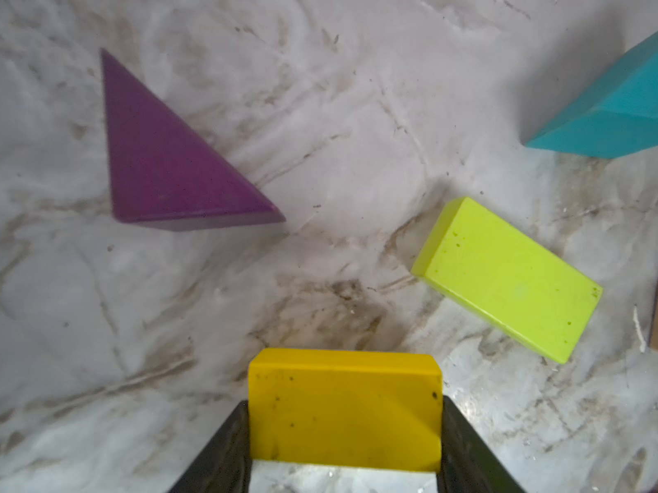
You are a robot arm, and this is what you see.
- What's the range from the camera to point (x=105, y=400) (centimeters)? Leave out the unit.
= 9.8
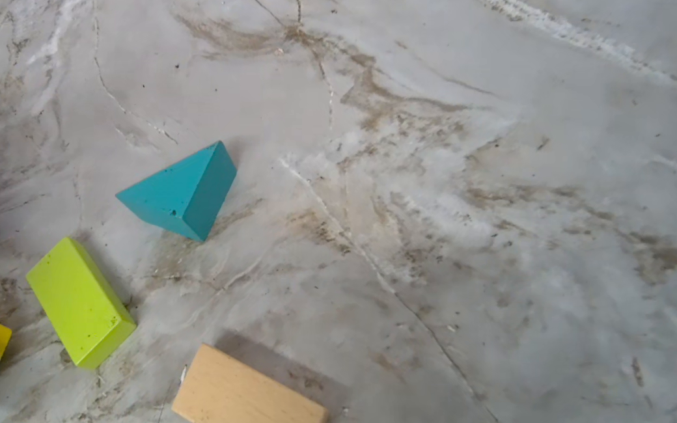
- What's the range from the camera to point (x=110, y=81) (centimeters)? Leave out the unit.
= 26.6
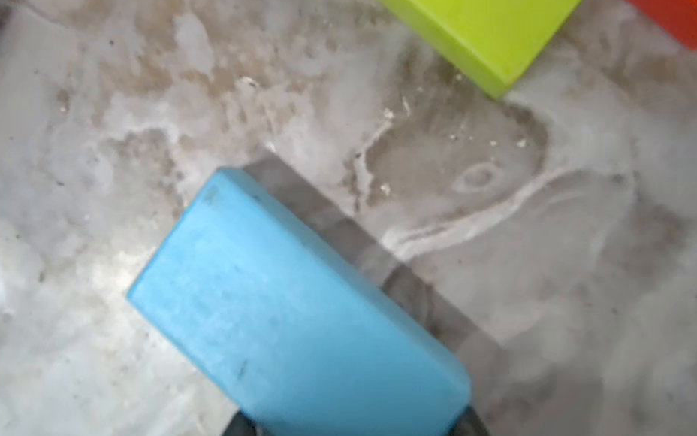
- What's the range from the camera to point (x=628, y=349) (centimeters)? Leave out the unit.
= 9.8
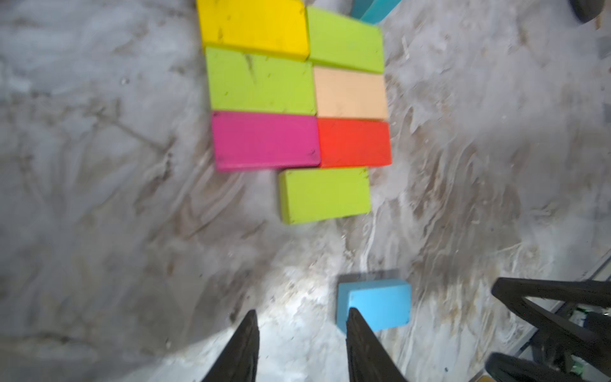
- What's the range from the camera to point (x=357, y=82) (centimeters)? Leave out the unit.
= 14.5
